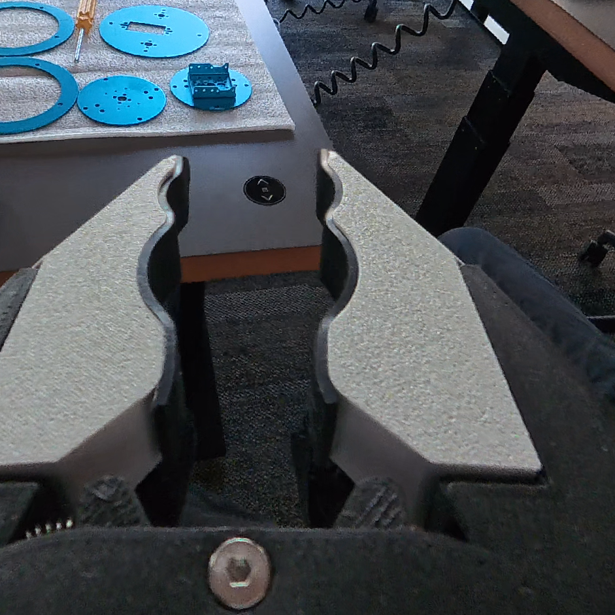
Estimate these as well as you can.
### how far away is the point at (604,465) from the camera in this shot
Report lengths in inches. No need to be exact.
I'd estimate 3 in.

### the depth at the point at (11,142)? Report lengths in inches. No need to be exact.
I'd say 16 in.

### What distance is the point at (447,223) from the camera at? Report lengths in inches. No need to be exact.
Roughly 40 in.

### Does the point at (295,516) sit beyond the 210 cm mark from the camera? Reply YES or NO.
NO

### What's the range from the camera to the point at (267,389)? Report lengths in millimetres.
1107 mm from the camera.

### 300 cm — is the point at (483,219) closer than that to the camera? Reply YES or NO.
YES

